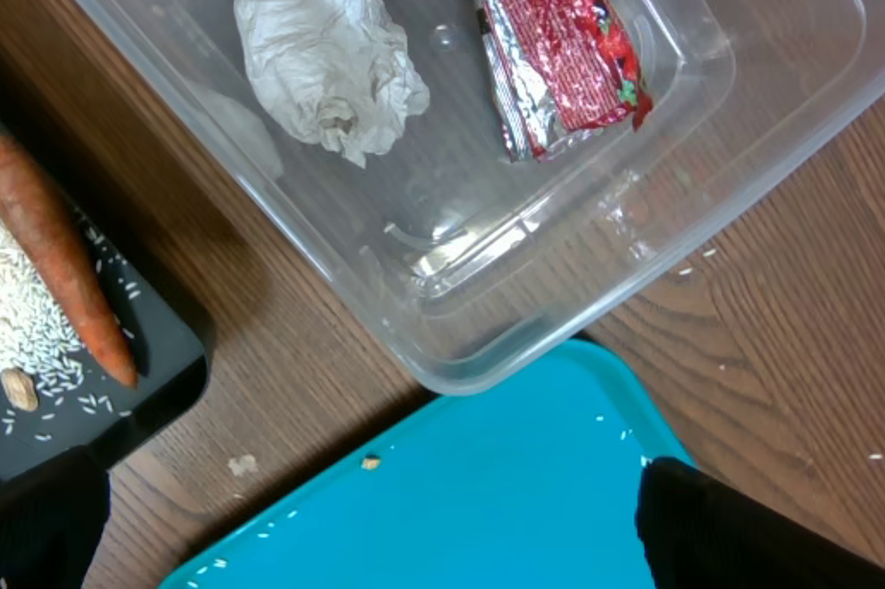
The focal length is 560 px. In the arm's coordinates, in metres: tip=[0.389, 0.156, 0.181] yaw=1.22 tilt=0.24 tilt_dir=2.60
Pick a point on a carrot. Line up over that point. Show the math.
Carrot: pixel (16, 182)
Going straight down, the gripper lands at: (360, 321)
Error right in the image ≈ -0.143 m
Error up in the image ≈ 0.041 m
Image right, in the arm's axes = (cos(yaw), sin(yaw)) = (cos(1.22), sin(1.22)) = (0.344, 0.939)
Image up, in the arm's axes = (-sin(yaw), cos(yaw)) = (-0.939, 0.344)
Move = error right · image right + error up · image up = -0.143 · (0.344, 0.939) + 0.041 · (-0.939, 0.344) = (-0.088, -0.120) m
New position = tip + move = (0.389, 0.156) + (-0.088, -0.120) = (0.301, 0.036) m
Length of the move = √((-0.088)² + (-0.120)²) = 0.149 m
Lined up to begin with (within 0.02 m)? 0.149 ≥ 0.02, so no
